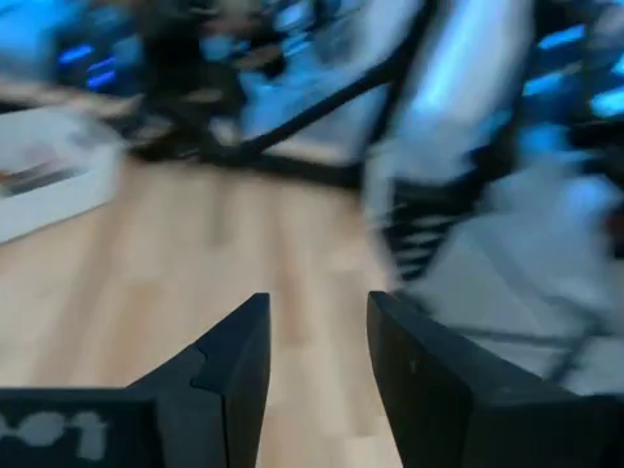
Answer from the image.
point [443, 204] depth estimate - 83.1 centimetres
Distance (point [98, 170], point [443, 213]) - 62.5 centimetres
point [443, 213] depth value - 84.4 centimetres
